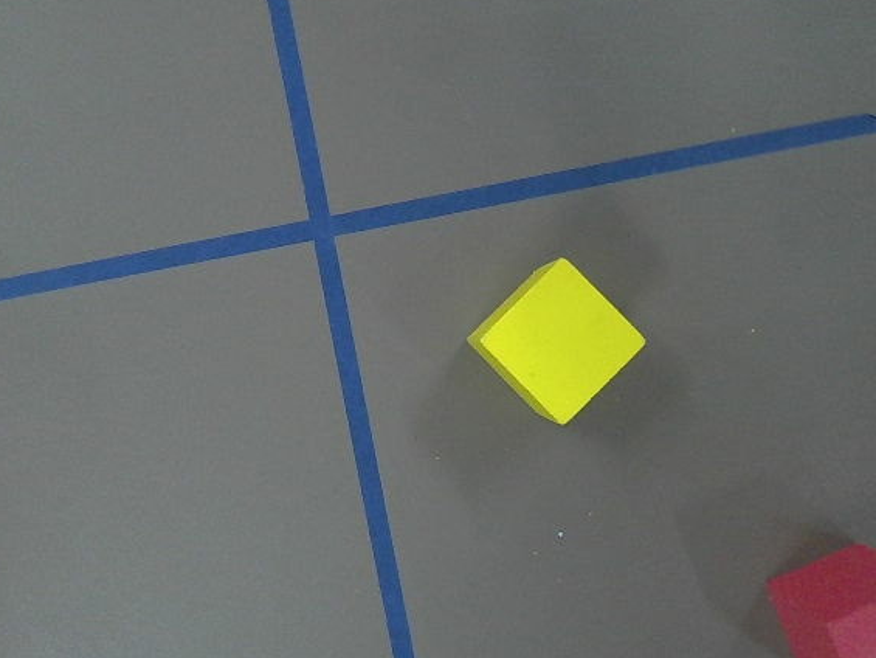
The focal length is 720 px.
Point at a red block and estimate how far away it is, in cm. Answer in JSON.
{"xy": [825, 599], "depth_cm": 31.1}
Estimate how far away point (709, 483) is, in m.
0.343
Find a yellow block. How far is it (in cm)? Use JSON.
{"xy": [557, 340], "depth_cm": 29.2}
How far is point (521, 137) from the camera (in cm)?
34.0
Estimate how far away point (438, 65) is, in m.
0.340
